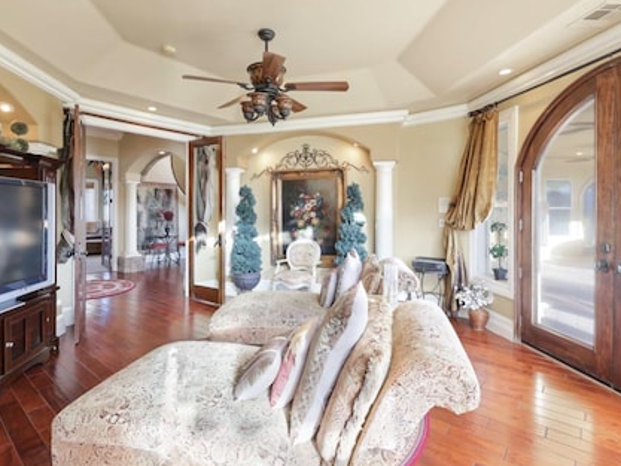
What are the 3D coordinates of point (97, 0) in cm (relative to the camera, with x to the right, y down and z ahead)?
(-160, -174, 252)

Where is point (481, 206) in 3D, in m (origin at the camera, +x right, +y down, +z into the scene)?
(1.86, -0.31, 4.17)

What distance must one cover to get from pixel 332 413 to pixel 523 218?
3.20 meters

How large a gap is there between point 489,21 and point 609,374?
2.85 metres

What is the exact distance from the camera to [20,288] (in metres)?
2.75

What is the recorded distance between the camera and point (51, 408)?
248 cm

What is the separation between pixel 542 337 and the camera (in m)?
3.67

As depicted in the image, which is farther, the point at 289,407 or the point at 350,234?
the point at 350,234

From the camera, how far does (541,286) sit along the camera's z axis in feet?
12.3

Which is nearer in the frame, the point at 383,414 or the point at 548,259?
the point at 383,414

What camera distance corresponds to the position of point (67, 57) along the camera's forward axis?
10.1 ft

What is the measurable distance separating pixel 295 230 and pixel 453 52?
302 cm

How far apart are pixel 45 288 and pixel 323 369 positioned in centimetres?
280

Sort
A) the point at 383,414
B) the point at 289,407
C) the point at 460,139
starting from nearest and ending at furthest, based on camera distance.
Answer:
the point at 383,414 < the point at 289,407 < the point at 460,139

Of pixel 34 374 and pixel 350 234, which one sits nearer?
pixel 34 374

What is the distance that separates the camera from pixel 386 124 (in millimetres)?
4784

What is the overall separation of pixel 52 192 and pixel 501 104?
15.0 ft

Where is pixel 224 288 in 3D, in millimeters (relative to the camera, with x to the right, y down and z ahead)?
(-1258, 769, 5208)

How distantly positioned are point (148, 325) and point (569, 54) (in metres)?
4.86

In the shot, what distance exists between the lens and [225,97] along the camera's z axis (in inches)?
180

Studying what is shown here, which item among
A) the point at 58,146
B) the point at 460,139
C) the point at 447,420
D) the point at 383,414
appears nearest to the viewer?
the point at 383,414

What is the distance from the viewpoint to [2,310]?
256cm

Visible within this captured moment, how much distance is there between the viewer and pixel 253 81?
2732mm
